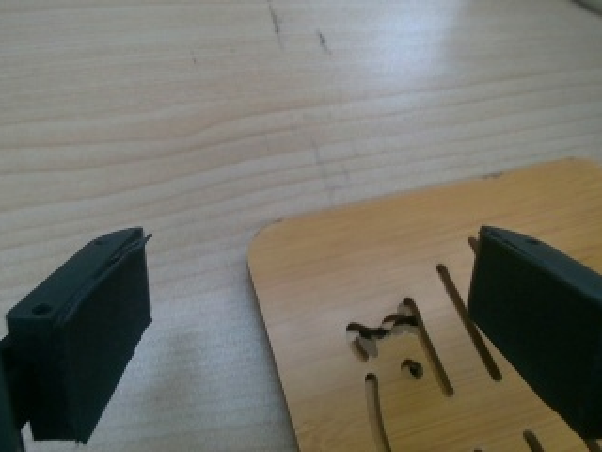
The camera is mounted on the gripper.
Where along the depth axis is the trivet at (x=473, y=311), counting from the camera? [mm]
99

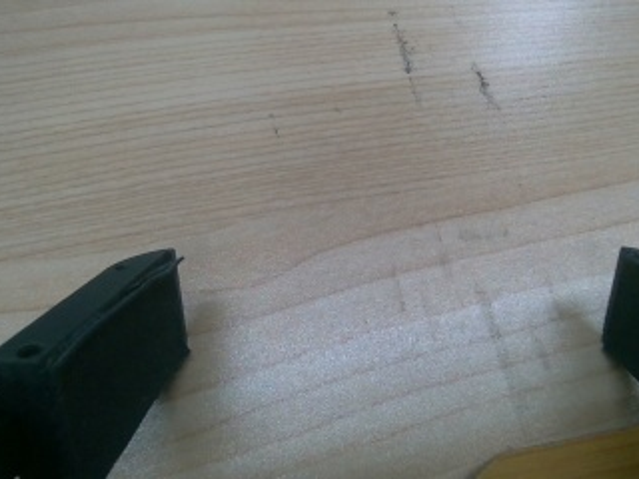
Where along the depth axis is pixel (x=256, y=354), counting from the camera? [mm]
98

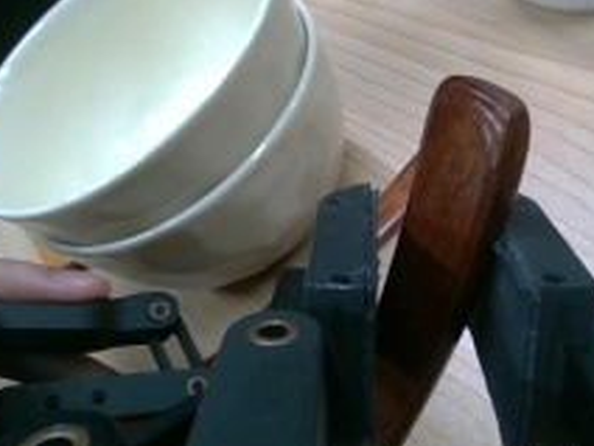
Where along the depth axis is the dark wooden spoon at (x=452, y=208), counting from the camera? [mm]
84

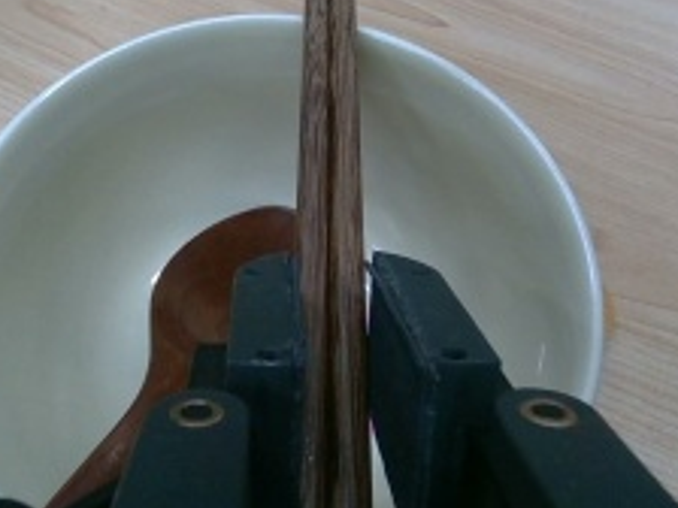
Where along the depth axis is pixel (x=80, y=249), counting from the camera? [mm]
148

